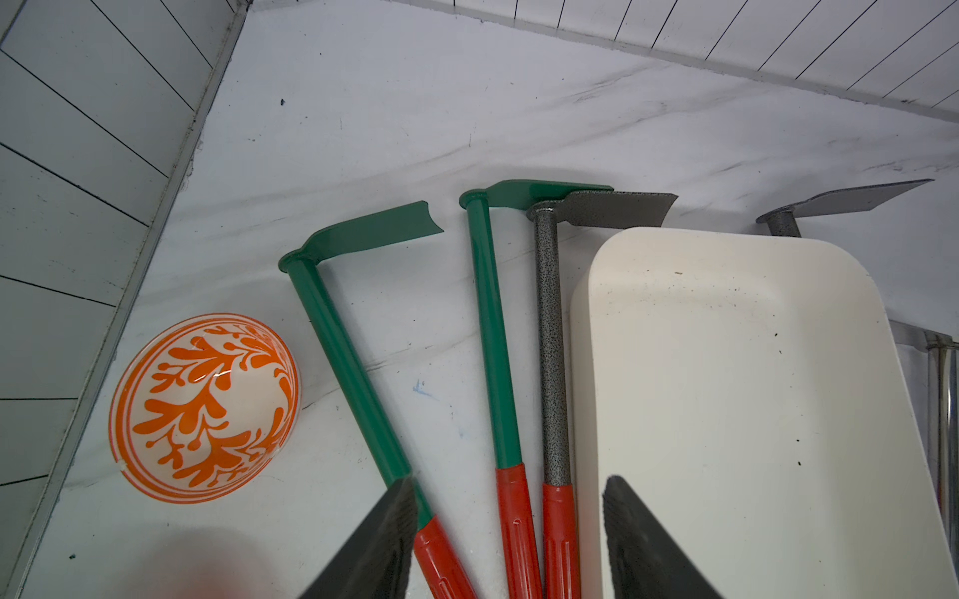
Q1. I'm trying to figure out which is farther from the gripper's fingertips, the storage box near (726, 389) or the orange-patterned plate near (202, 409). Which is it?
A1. storage box

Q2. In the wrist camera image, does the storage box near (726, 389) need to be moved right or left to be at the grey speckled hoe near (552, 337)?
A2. left

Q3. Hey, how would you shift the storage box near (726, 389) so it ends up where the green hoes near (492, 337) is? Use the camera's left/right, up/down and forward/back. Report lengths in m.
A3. 0.224 left, then 0.051 up, then 0.037 back

